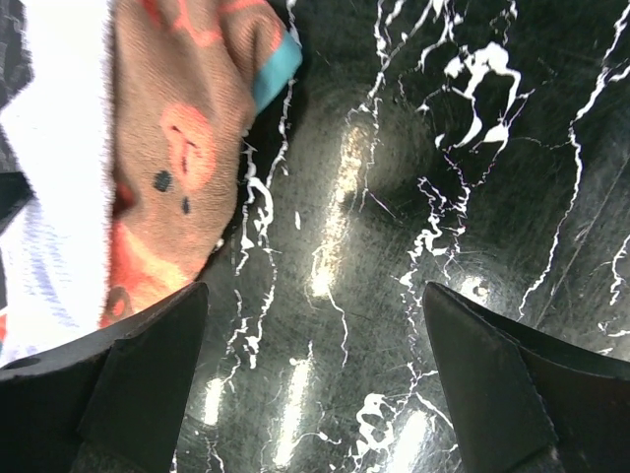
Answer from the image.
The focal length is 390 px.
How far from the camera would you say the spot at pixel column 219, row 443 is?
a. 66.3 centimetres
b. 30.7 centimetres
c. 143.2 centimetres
b. 30.7 centimetres
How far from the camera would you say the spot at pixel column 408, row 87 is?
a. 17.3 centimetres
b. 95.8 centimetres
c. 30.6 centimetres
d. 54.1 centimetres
a. 17.3 centimetres
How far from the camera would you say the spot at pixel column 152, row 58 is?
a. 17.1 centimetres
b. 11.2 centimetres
a. 17.1 centimetres
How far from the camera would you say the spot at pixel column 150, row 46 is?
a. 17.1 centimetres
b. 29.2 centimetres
a. 17.1 centimetres
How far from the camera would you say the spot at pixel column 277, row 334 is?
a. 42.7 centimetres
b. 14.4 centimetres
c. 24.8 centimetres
c. 24.8 centimetres
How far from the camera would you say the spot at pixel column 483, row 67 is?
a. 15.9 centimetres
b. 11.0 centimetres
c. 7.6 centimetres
a. 15.9 centimetres
